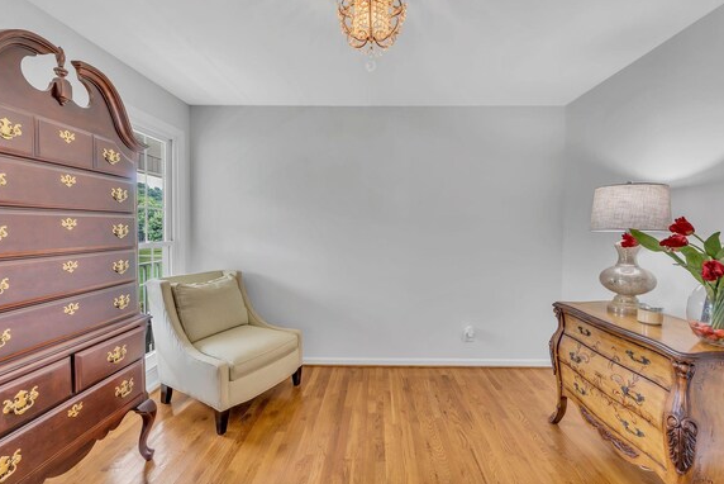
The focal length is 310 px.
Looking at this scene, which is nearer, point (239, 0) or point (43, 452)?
point (43, 452)

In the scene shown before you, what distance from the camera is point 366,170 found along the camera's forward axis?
9.24ft

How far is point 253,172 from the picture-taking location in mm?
2847

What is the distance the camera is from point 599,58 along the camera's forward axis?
6.58ft

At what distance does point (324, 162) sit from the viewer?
2.82m

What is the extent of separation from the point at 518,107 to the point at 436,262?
157 centimetres

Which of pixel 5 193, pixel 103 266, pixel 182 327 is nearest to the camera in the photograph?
pixel 5 193

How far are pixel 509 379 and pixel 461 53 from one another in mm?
2519

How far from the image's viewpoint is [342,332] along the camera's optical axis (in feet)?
9.51

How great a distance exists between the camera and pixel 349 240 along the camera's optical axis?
2.86 meters

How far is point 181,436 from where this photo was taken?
194 centimetres

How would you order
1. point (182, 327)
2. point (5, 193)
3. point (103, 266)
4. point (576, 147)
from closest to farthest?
1. point (5, 193)
2. point (103, 266)
3. point (182, 327)
4. point (576, 147)

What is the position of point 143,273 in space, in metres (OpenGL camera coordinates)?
(-1.75, -0.25, -2.57)

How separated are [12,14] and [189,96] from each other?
3.95ft

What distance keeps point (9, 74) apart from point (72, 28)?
1.02m

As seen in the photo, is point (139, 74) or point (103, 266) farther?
point (139, 74)

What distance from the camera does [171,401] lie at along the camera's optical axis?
232 cm

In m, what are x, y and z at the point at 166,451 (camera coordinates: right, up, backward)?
(-1.09, -1.17, -1.81)

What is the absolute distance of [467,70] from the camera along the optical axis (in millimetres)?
2155

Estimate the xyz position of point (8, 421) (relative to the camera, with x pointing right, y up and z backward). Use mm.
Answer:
(-1190, -601, -1098)

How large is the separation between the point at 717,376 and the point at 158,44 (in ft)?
10.4

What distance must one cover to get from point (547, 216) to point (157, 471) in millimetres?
3265

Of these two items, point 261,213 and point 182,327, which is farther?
point 261,213
